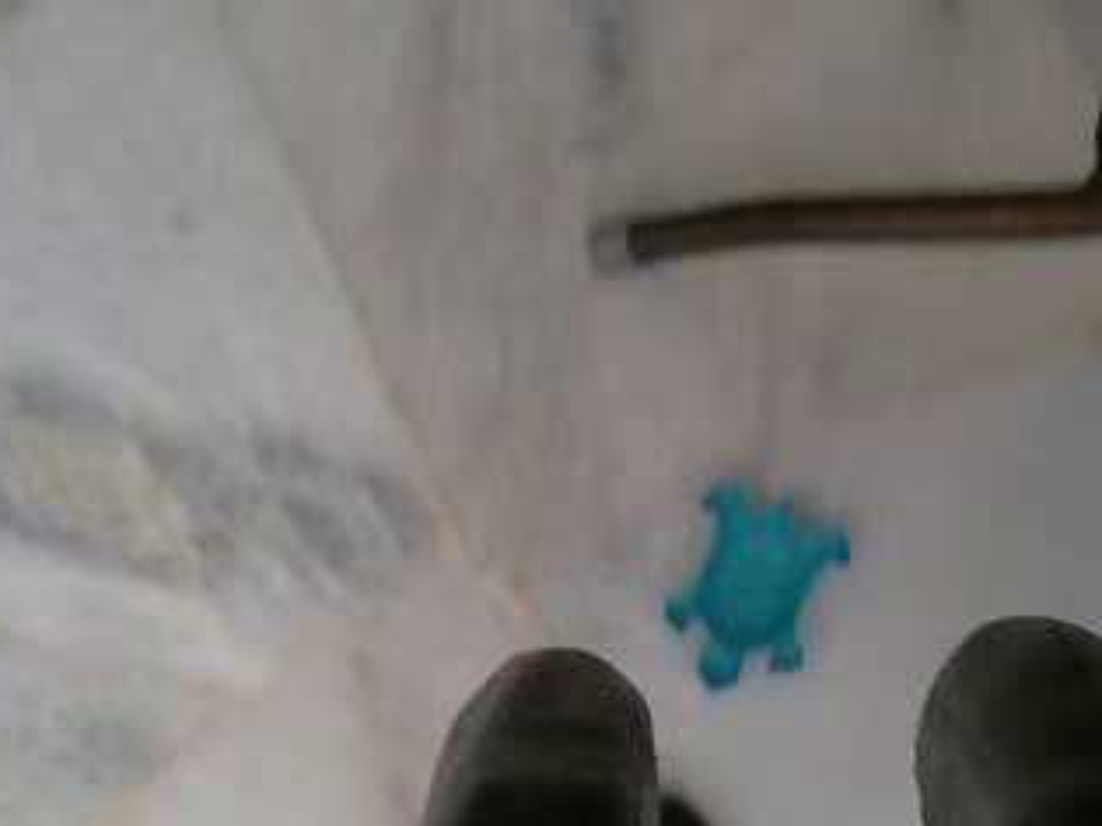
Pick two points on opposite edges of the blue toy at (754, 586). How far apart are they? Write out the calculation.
Real span ~ 9.4 cm
Edges: (716, 692), (787, 499)
Span in pixels = sqrt((787 - 716)**2 + (692 - 499)**2) = 206 px
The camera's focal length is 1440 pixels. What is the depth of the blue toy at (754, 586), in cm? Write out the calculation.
Depth = focal length * real span / span in pixels = 1440 * 9.4 / 206 = 65.7 cm
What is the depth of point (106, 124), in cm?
65.4
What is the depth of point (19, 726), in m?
0.632
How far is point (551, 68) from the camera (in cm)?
66.5
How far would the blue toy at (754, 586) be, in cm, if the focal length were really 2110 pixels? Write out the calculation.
Depth = focal length * real span / span in pixels = 2110 * 9.4 / 206 = 96.3 cm
